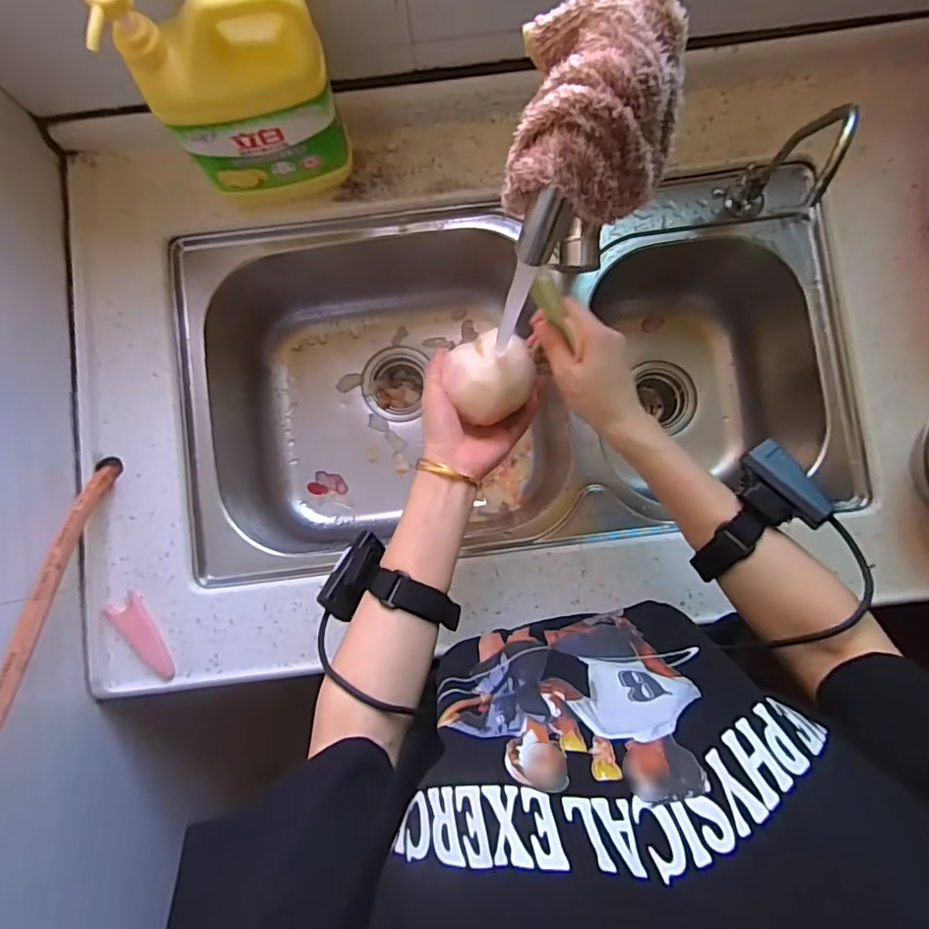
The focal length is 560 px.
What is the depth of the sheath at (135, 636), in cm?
58.0
